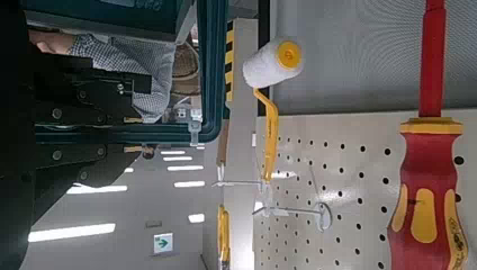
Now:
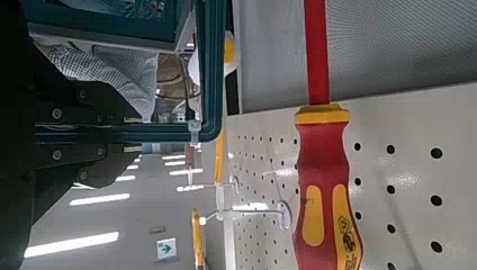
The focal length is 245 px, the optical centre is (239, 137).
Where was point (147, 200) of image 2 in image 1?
[147, 194]
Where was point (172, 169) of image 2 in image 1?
[170, 164]
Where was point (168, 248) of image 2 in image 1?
[164, 242]
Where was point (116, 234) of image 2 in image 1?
[112, 225]
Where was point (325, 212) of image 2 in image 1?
[437, 213]
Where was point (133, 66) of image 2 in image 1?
[151, 60]
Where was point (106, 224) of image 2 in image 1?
[102, 215]
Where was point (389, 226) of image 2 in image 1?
hidden
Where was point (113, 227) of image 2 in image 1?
[109, 218]
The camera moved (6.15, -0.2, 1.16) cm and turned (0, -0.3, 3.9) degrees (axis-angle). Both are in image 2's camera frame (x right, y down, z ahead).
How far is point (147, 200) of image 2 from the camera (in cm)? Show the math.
Same point in image 1: (147, 194)
Lens distortion: small
With the camera's turn undone = (147, 194) rotated by (0, 0.3, -3.9) degrees = (153, 200)
Shift in x = 153 - 147 = 6 px, too small to triangulate
Estimated depth ≈ 310.6 cm
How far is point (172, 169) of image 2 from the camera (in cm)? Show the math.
Same point in image 1: (170, 164)
Lens distortion: small
With the camera's turn undone = (170, 164) rotated by (0, 0.3, -3.9) degrees = (173, 169)
Shift in x = 173 - 172 = 1 px, too small to triangulate
Estimated depth ≈ 336.8 cm
